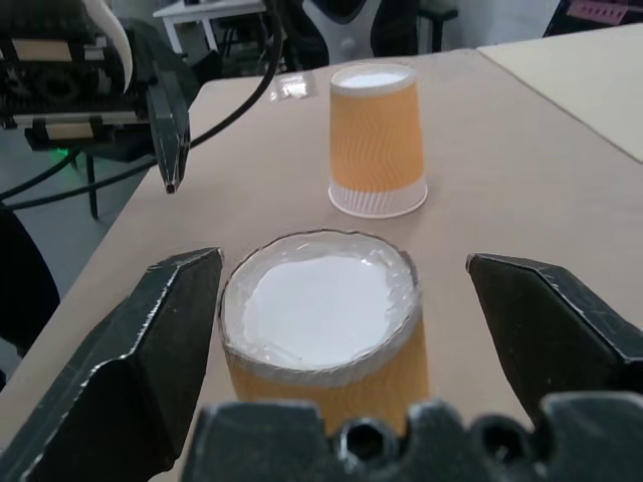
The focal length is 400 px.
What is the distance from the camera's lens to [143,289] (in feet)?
0.23

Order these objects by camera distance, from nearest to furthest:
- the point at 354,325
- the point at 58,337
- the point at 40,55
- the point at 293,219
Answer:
the point at 354,325
the point at 40,55
the point at 58,337
the point at 293,219

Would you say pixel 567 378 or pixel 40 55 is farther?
pixel 40 55

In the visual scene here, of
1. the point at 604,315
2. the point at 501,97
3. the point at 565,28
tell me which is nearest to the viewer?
the point at 604,315

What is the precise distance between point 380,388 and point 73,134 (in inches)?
6.91

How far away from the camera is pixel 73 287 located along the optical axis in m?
0.25

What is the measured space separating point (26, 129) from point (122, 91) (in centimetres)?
4.4

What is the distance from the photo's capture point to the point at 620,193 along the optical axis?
0.857 ft

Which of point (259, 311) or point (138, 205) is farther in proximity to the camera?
point (138, 205)

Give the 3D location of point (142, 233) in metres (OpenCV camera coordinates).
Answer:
(-0.129, -0.001, 0.288)

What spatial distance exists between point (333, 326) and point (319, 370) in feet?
0.04

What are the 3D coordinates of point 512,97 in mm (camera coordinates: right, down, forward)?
(204, -144, 418)

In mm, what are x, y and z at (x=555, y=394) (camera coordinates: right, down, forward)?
(41, 28, 69)

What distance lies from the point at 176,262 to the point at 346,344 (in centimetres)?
4.1

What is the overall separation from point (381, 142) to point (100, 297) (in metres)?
0.20

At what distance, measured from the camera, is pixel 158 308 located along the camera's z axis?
0.07 meters

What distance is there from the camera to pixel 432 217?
0.867 feet

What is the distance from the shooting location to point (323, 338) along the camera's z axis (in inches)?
3.63

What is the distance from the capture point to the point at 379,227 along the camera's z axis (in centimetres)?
26.3

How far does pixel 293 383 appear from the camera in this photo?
0.09 metres

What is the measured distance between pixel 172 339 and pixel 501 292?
0.07m

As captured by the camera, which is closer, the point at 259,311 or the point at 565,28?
the point at 259,311

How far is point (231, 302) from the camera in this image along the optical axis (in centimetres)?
10.0
